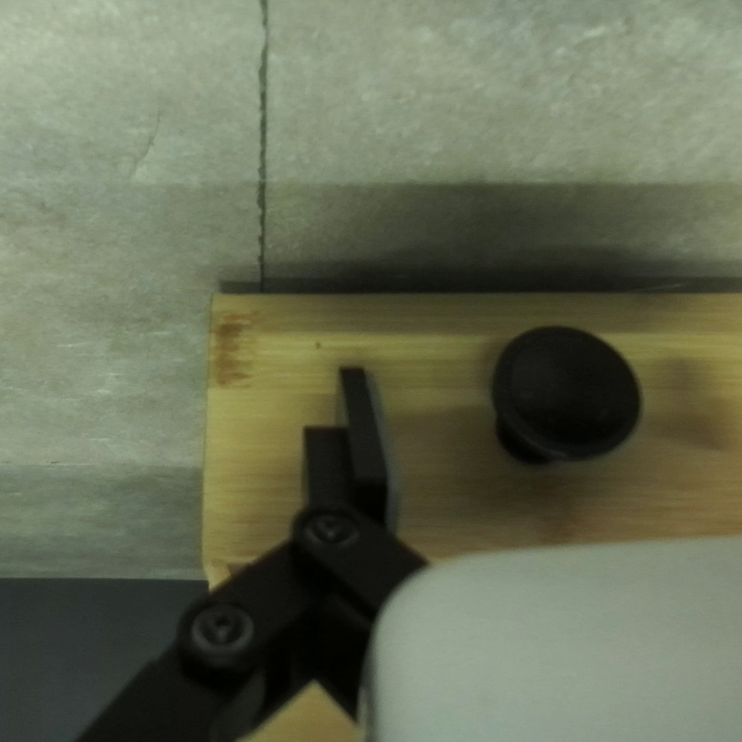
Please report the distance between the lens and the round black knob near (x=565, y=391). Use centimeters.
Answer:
16.3
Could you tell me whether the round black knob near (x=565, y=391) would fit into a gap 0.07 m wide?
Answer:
yes
